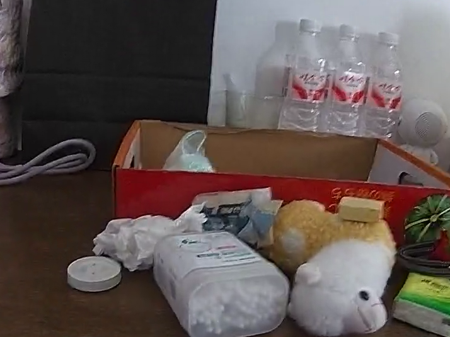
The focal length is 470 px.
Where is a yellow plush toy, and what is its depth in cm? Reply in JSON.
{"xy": [302, 228], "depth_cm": 34.7}
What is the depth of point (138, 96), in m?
0.58
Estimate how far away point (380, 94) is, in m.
0.68
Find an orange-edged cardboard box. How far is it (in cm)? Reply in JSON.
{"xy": [148, 186], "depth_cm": 36.4}
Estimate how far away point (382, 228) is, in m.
0.34
